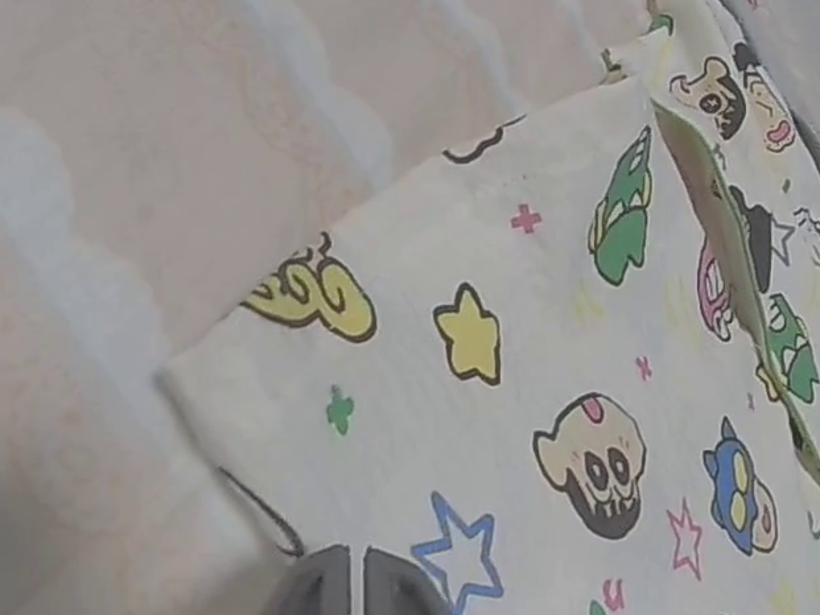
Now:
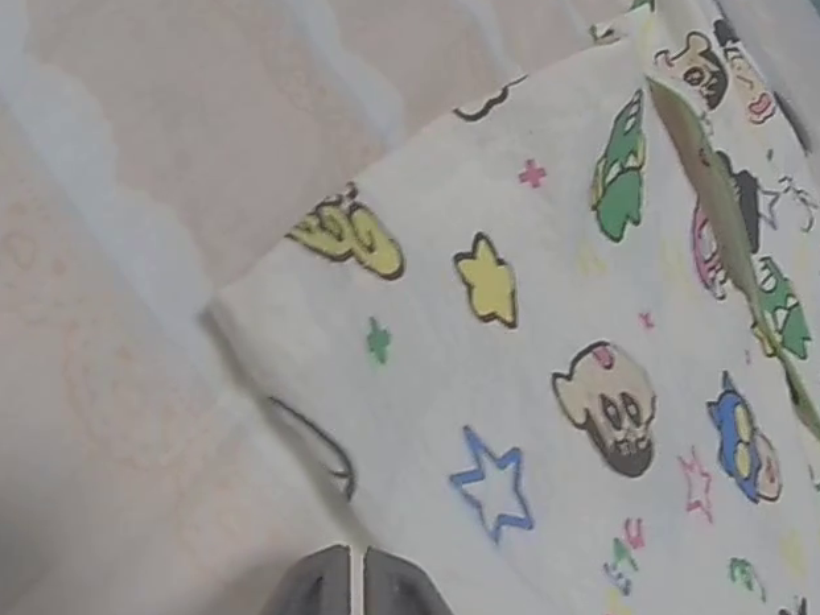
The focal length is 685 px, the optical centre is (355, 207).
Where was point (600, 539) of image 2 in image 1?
[575, 603]
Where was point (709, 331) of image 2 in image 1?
[710, 376]
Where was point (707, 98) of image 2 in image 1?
[722, 127]
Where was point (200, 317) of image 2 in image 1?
[153, 380]
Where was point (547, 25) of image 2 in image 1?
[556, 51]
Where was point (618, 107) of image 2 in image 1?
[623, 147]
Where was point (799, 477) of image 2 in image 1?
[796, 525]
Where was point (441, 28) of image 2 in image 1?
[440, 57]
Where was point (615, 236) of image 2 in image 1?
[615, 280]
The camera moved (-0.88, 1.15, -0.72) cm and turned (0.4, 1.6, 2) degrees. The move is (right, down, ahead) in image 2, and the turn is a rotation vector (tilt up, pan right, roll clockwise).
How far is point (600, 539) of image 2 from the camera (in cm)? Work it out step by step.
Same point in image 1: (575, 603)
Lens distortion: too large to triangulate
Depth by eye: about 14.9 cm
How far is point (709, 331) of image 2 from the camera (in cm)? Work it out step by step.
Same point in image 1: (710, 376)
Lens distortion: too large to triangulate
Depth by eye: about 23.4 cm
